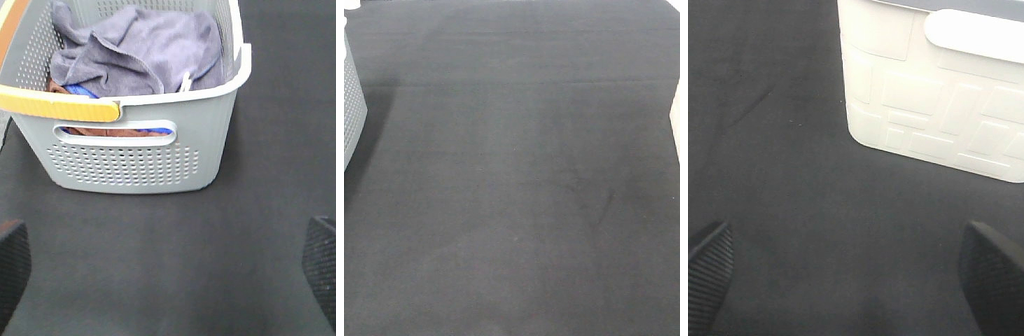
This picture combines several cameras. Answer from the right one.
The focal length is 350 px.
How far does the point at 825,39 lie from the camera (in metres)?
0.49

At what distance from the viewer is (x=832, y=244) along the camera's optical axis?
1.085ft

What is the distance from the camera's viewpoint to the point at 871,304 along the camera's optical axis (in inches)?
11.97

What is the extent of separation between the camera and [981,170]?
0.37m

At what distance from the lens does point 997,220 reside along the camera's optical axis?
0.35 m

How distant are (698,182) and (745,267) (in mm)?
107

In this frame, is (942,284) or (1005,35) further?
(942,284)

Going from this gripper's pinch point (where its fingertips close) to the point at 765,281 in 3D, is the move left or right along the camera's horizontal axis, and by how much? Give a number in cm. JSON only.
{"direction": "left", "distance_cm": 7.6}

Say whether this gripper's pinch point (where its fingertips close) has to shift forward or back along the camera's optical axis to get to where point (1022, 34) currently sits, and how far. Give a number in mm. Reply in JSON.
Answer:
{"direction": "forward", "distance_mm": 97}

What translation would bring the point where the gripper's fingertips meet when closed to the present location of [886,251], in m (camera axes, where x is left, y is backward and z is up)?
(-0.031, -0.207, -0.050)

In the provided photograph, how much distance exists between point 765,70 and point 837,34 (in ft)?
0.39

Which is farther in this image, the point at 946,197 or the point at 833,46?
the point at 833,46

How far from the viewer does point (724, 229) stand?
0.11 meters

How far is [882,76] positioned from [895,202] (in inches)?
5.21

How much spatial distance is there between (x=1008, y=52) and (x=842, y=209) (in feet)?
0.66

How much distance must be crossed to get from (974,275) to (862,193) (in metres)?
0.25

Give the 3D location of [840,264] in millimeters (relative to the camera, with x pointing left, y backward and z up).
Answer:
(14, -321, -88)

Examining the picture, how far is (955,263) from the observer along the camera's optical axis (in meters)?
0.33

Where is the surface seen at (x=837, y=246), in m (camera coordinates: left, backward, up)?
(0.017, -0.330, -0.073)

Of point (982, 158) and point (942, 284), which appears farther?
point (982, 158)

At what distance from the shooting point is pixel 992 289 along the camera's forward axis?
10.1 cm

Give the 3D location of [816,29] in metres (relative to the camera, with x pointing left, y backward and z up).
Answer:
(0.057, -0.499, 0.199)

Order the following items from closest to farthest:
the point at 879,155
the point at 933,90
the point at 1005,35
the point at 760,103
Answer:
the point at 1005,35
the point at 933,90
the point at 879,155
the point at 760,103

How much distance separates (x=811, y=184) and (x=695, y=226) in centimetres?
11.8

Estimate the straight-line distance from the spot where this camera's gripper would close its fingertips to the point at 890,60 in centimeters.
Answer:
18.4

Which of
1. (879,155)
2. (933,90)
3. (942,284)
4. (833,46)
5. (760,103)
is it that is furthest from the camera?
(833,46)

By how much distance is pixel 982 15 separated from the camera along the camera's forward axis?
21.4 cm
